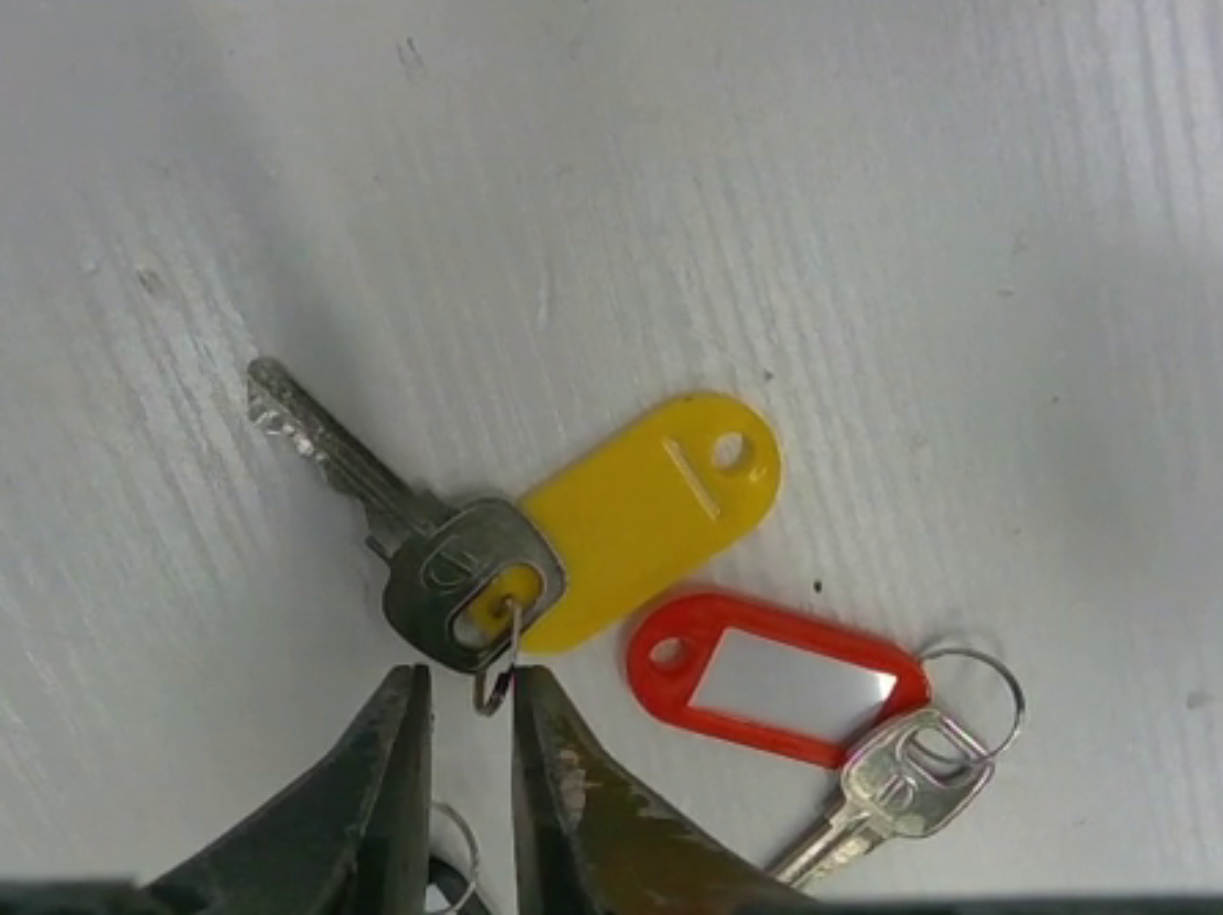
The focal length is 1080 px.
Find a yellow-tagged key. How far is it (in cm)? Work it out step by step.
Location: (682, 482)
Endpoints: (591, 454), (675, 579)
Span in the image = sqrt((675 - 591)^2 + (579 - 454)^2) = 151 px
Real span ≈ 2.2 cm
Distance = focal length * real span / span in the image = 1080 * 2.2 / 151 = 15.7 cm
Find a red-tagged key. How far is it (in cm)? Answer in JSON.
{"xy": [751, 674], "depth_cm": 16.0}
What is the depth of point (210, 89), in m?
0.131
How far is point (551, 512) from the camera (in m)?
0.150
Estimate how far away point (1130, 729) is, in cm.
16.9
